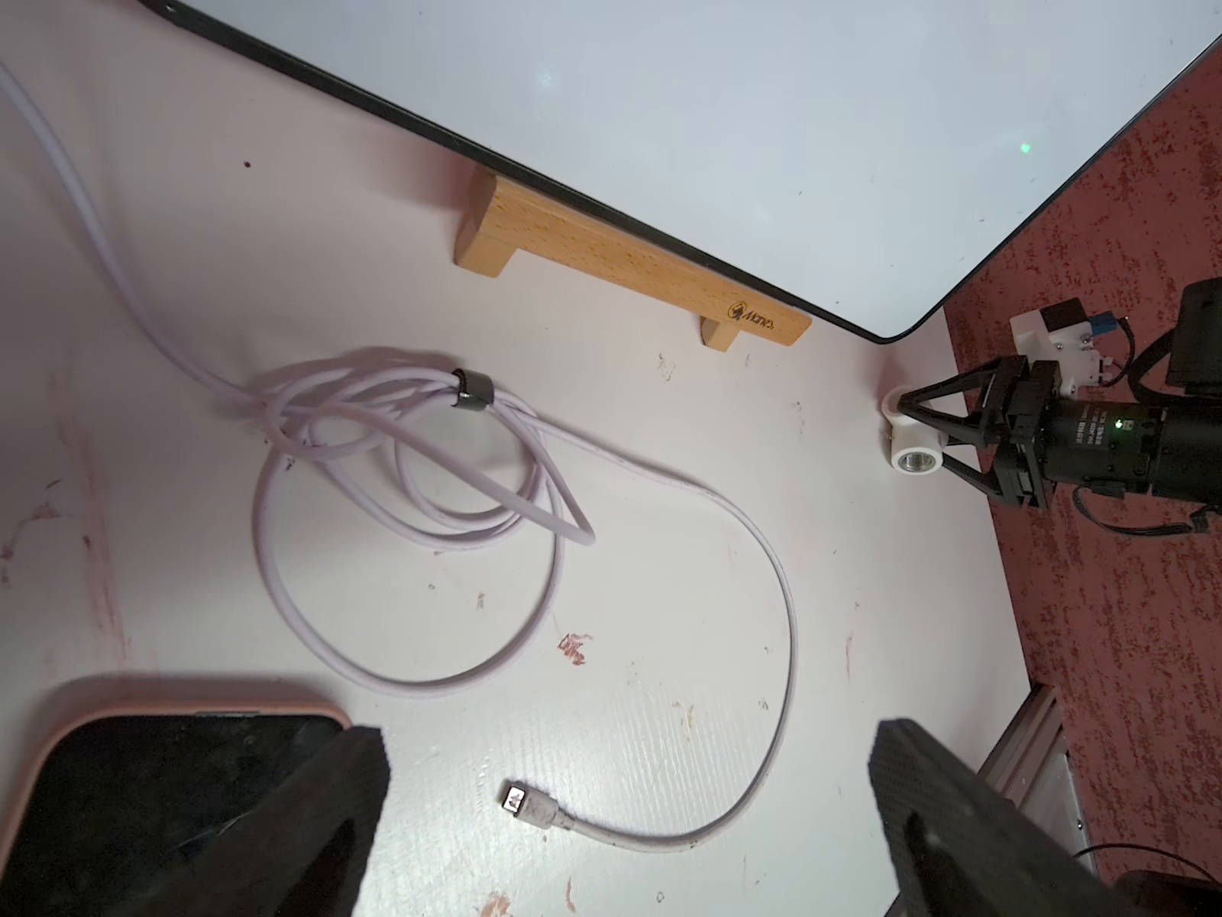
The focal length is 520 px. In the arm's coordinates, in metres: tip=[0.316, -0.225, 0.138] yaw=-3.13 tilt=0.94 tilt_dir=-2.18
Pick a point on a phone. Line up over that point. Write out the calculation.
Phone: pixel (149, 778)
Going straight down, the gripper lands at: (415, 670)
Gap right in the image: about -0.071 m
Gap up in the image: about -0.019 m
Image right, in the arm's axes = (cos(yaw), sin(yaw)) = (cos(-3.13), sin(-3.13)) = (-1.000, -0.012)
Image up, in the arm's axes = (-sin(yaw), cos(yaw)) = (0.012, -1.000)
Move = gap right * image right + gap up * image up = -0.071 * (-1.000, -0.012) + (-0.019) * (0.012, -1.000) = (0.071, 0.020) m
Goal = tip + move = (0.316, -0.225) + (0.071, 0.020) = (0.387, -0.205) m
Distance to move = sqrt(0.071^2 + 0.020^2) = 0.074 m
Already lined up (within 0.02 m)? 0.074 >= 0.02, so no
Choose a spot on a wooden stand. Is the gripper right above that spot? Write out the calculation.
Wooden stand: pixel (515, 218)
Going straight down, the gripper lands at: (415, 670)
Gap right in the image: about 0.004 m
Gap up in the image: about 0.152 m
Image right, in the arm's axes = (cos(yaw), sin(yaw)) = (cos(-3.13), sin(-3.13)) = (-1.000, -0.012)
Image up, in the arm's axes = (-sin(yaw), cos(yaw)) = (0.012, -1.000)
Move = gap right * image right + gap up * image up = 0.004 * (-1.000, -0.012) + 0.152 * (0.012, -1.000) = (-0.002, -0.152) m
Goal = tip + move = (0.316, -0.225) + (-0.002, -0.152) = (0.314, -0.377) m
Distance to move = sqrt((-0.002)^2 + (-0.152)^2) = 0.152 m
Lined up (within 0.02 m)? 0.152 >= 0.02, so no
